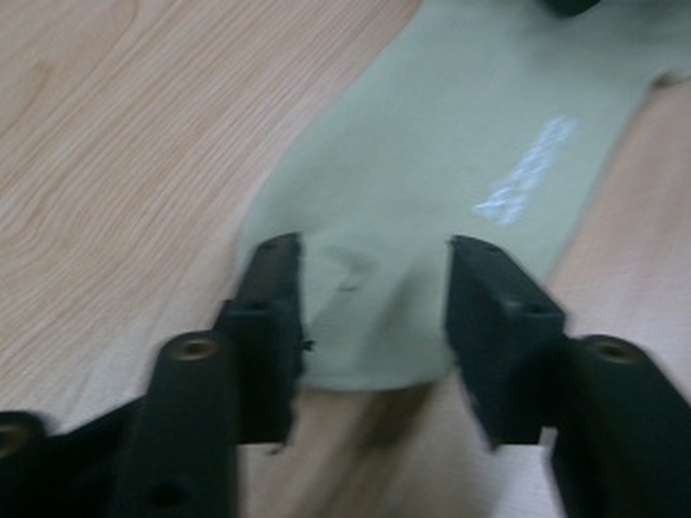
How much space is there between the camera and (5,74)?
162 mm

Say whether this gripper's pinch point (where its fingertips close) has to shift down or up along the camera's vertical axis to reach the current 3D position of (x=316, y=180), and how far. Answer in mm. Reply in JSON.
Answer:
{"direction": "up", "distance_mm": 29}

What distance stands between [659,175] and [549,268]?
0.048 meters

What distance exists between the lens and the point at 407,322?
4.06 inches

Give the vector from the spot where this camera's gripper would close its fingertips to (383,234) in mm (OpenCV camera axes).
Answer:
(3, -14, 1)

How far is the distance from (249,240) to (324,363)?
4.2 cm

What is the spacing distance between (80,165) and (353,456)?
0.119m

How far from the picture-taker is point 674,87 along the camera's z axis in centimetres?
15.4

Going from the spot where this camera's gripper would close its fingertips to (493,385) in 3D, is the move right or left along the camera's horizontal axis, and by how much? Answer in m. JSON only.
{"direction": "right", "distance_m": 0.018}

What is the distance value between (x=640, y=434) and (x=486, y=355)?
27 millimetres

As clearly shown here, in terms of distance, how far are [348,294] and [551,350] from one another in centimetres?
4.6

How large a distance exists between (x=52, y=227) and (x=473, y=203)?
12.1 centimetres

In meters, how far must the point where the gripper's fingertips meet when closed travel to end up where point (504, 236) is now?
0.044

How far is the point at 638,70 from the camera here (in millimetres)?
156

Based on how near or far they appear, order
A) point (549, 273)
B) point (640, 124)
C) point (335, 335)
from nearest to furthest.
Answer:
point (335, 335)
point (549, 273)
point (640, 124)

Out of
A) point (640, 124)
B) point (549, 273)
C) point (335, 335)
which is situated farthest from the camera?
point (640, 124)

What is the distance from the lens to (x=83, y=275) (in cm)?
12.9

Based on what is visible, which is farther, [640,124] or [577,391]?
[640,124]

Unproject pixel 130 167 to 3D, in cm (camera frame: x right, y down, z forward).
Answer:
(-6.7, -2.9, 14.4)

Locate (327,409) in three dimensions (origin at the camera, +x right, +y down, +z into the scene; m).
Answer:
(-0.005, 0.036, 0.113)

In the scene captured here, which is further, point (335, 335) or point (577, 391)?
point (335, 335)

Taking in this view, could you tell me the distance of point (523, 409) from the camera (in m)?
0.075

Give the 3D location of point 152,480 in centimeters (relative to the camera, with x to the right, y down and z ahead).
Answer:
(-2.0, 2.3, 4.8)

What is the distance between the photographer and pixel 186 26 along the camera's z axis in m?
0.170

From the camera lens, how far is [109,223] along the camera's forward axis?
136 mm

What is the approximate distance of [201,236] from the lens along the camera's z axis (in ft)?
0.438
